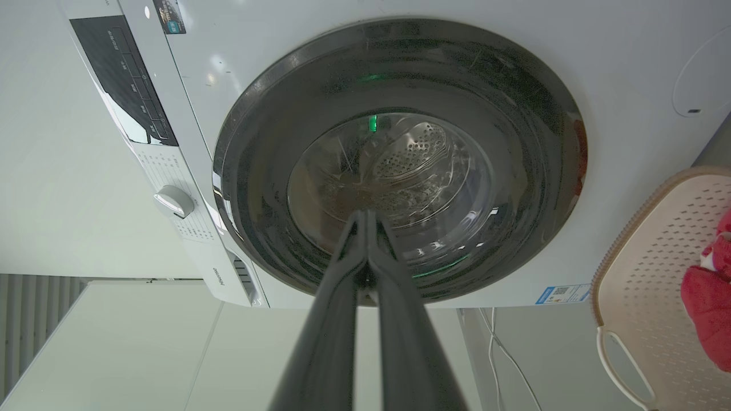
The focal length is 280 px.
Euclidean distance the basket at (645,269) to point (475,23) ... 45.9cm
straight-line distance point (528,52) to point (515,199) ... 19.0cm
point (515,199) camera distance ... 39.4cm
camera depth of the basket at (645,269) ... 42.5cm
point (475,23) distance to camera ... 28.9cm
